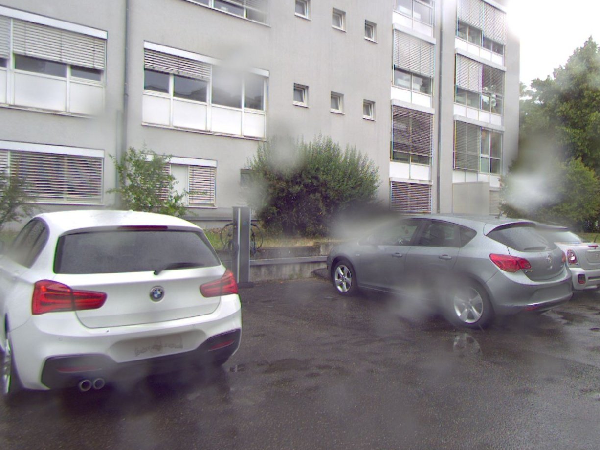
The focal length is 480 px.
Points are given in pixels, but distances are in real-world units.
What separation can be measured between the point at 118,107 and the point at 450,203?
980 centimetres

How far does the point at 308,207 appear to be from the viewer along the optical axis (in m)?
12.3

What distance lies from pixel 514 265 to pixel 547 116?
3112 cm

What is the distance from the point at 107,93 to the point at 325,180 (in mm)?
6505

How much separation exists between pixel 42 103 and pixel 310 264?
795 cm

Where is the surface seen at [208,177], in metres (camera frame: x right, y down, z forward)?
(-2.85, -1.42, 15.27)

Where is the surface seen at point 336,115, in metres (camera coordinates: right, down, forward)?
(1.40, -4.02, 18.15)

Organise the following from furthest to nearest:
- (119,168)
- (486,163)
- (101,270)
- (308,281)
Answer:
1. (486,163)
2. (119,168)
3. (308,281)
4. (101,270)

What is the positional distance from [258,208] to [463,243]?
638 centimetres

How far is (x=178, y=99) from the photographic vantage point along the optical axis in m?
14.6

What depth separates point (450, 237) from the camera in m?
6.75

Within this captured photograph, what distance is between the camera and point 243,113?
52.4 ft

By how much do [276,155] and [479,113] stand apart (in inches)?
640

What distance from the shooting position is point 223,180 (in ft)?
50.8

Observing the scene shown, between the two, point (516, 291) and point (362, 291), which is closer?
point (516, 291)

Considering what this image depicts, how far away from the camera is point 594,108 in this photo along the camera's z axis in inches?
1128

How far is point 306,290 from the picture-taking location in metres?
10.6

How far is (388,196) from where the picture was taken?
20.0 meters

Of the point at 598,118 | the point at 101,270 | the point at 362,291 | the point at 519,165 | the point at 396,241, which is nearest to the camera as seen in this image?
the point at 101,270

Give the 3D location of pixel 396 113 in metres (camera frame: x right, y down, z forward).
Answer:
(4.20, -4.66, 20.52)

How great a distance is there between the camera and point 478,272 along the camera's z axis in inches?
244

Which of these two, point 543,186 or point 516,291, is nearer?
point 516,291
